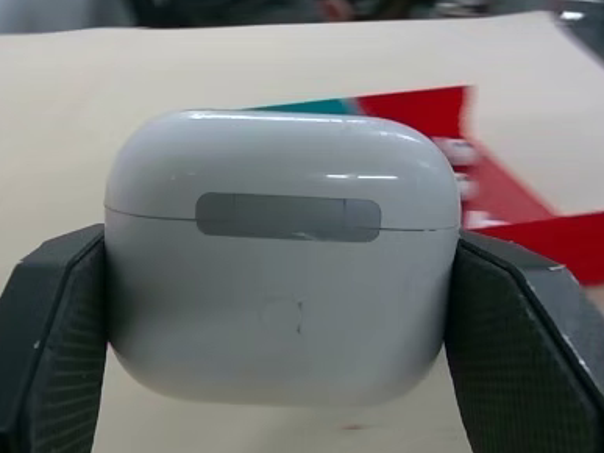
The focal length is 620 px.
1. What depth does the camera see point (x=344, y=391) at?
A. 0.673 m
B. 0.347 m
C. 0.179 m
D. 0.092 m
D
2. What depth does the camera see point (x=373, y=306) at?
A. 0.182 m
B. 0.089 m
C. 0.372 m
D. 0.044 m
B
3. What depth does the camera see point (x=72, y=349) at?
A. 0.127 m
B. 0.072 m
B
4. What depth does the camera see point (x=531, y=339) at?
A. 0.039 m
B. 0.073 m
B
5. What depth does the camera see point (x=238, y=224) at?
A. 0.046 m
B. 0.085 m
B
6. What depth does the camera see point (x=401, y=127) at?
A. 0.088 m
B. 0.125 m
A
